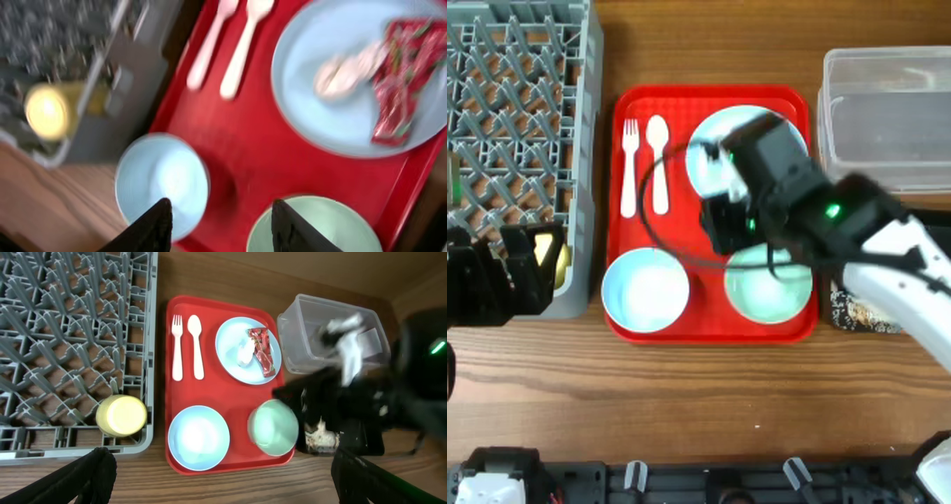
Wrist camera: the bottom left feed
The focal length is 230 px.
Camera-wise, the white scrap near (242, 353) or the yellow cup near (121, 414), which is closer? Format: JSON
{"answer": "yellow cup"}
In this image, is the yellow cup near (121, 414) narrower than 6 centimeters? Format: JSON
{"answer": false}
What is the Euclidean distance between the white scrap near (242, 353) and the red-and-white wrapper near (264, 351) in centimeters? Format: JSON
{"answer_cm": 6.4}
